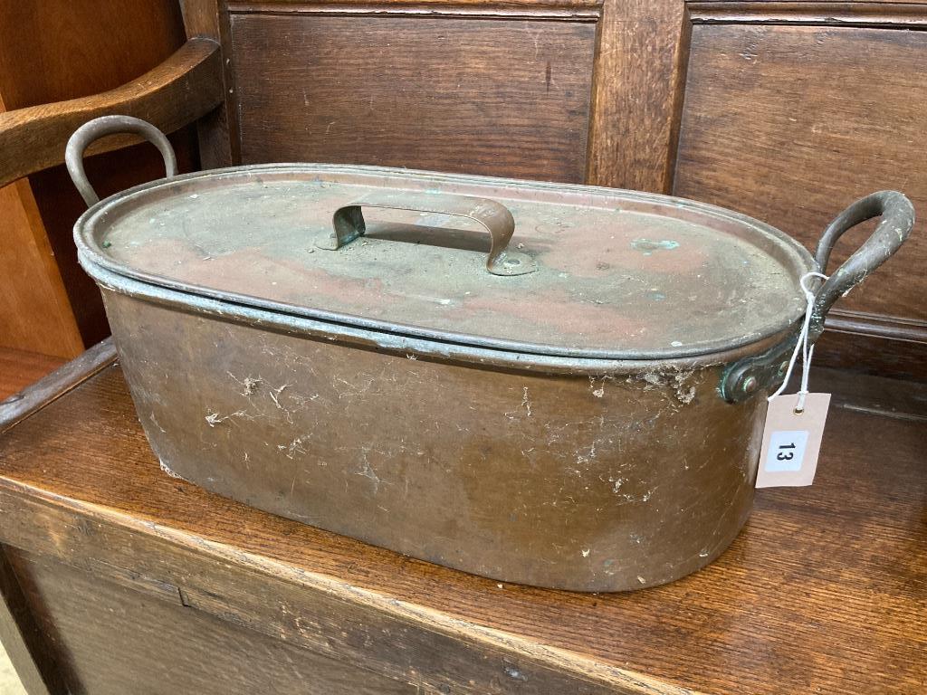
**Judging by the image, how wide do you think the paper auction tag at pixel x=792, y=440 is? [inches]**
About 1.6 in across.

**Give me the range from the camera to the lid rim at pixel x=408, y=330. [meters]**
About 0.661 m.

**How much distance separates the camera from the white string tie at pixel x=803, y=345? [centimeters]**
Its depth is about 69.1 cm.

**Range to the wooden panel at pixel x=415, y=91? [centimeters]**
I'd say 106.7 cm.

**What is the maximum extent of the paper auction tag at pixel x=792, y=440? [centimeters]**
It's about 6.7 cm long.

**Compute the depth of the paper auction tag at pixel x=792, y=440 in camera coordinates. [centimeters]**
Roughly 74.2 cm from the viewpoint.

